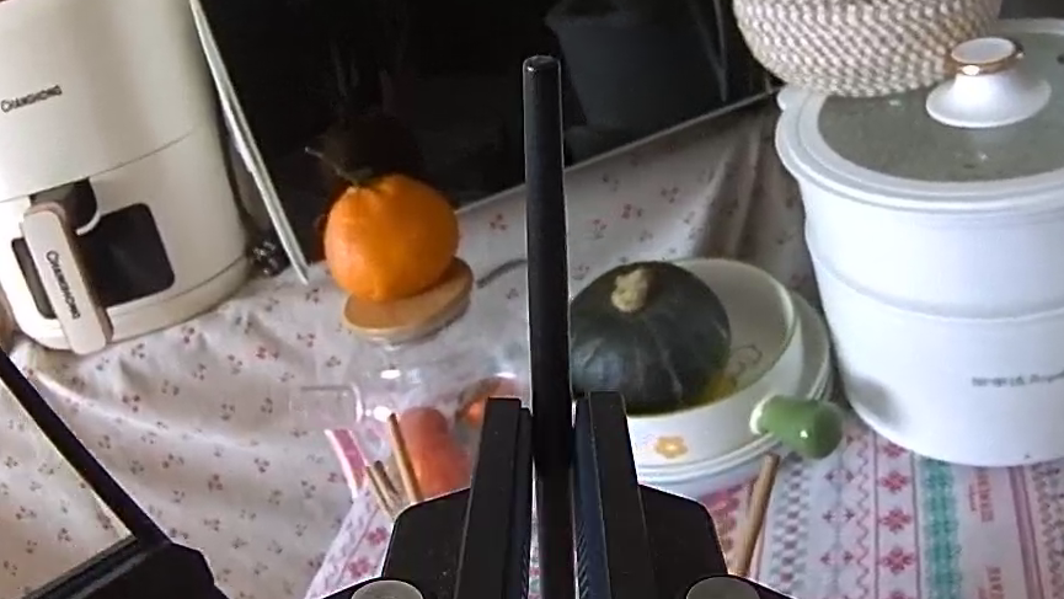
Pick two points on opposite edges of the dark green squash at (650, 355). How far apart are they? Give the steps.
True size ≈ 8.5 cm
Endpoints: (648, 262), (652, 411)
Size in the image = √((652 − 648)² + (411 − 262)²) = 149 px
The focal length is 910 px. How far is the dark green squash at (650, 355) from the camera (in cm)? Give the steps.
Depth = focal length × true size / size in the image = 910 × 8.5 / 149 = 51.9 cm
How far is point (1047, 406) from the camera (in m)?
0.40
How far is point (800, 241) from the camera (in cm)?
77.6
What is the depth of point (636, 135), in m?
0.69
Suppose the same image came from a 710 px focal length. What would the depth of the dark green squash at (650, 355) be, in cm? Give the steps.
Depth = focal length × true size / size in the image = 710 × 8.5 / 149 = 40.5 cm
